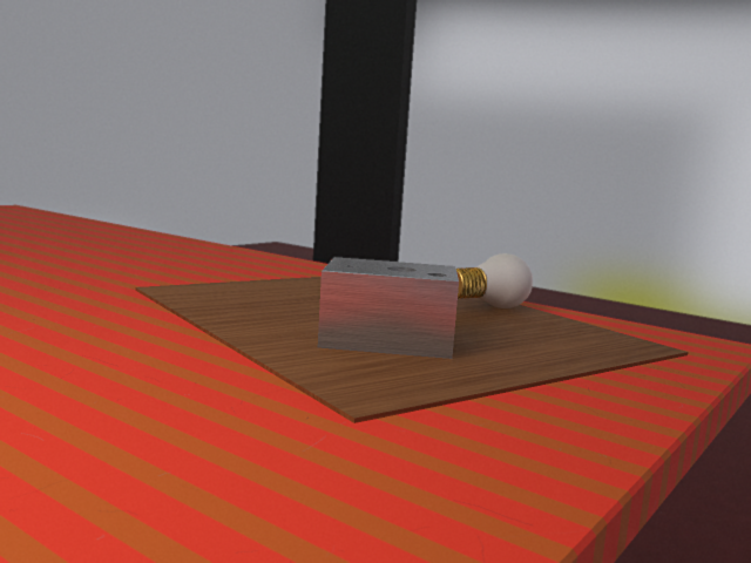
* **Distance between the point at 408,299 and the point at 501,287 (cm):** 16.6
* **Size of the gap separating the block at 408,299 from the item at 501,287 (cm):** 7.1
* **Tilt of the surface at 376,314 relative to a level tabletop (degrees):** 90
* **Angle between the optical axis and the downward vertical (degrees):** 80
